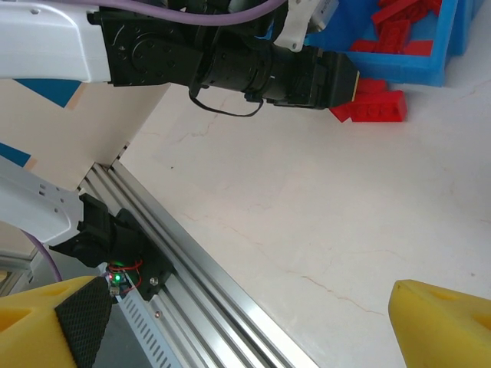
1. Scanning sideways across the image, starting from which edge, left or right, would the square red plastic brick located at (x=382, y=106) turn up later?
Left.
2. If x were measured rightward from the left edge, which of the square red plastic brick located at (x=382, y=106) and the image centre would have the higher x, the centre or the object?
The object.
